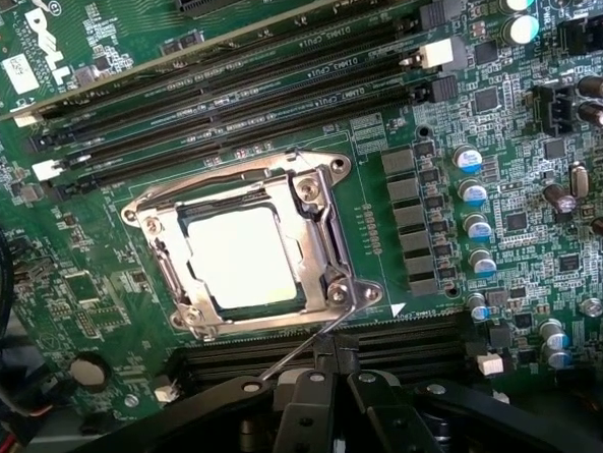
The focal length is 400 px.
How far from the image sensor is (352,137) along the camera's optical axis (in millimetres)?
147

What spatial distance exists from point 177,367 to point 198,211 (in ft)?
0.276

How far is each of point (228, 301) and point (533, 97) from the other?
14.1 cm

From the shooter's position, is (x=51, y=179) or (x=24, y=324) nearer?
(x=51, y=179)

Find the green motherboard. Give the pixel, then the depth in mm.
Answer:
(98,285), 198 mm

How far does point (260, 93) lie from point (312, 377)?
0.098 metres

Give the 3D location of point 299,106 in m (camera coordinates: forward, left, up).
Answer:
(0.144, 0.001, 0.043)

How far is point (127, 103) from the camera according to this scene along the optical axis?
15.4cm

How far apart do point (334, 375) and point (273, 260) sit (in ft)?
0.209

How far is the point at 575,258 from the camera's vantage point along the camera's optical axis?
0.491ft

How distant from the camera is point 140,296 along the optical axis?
19.6cm

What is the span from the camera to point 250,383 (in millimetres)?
105

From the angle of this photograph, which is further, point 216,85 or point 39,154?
point 39,154

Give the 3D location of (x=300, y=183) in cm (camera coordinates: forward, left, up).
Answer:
(15.2, 0.0, 1.6)

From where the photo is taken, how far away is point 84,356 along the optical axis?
21.6cm

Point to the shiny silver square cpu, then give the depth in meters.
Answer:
[243, 256], 0.167 meters

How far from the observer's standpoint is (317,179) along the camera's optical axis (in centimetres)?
15.1

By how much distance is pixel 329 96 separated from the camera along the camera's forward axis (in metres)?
0.142

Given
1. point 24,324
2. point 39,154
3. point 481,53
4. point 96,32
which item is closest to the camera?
point 481,53

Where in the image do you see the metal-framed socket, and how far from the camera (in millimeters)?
(321, 205), 156 millimeters
